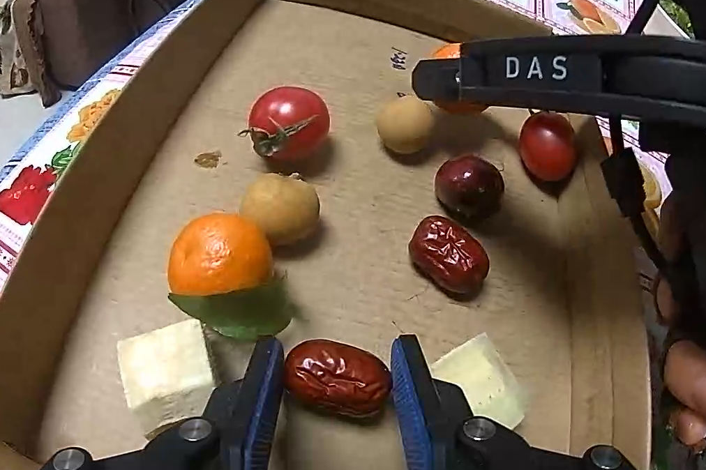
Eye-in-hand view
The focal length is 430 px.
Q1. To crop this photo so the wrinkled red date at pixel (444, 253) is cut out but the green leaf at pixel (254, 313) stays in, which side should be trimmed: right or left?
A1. Right

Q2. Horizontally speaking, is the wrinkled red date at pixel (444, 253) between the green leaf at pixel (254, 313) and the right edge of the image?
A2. Yes

